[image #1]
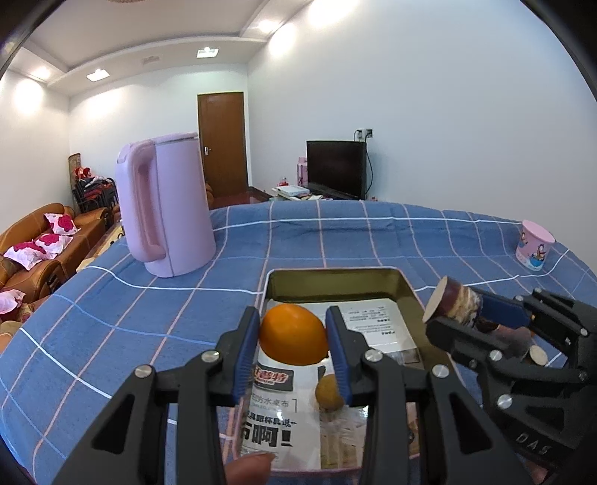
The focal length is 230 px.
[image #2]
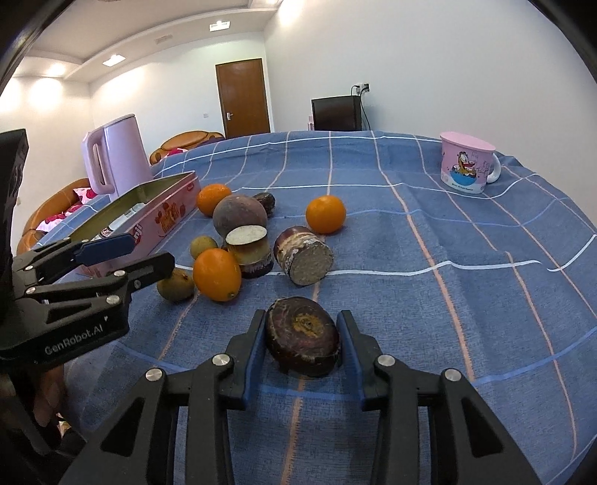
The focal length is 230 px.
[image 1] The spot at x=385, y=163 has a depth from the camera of 1.45 m.
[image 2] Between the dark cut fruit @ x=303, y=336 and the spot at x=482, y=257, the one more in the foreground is the dark cut fruit @ x=303, y=336.
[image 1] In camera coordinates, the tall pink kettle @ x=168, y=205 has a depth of 0.28 m.
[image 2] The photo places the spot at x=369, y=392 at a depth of 0.06 m.
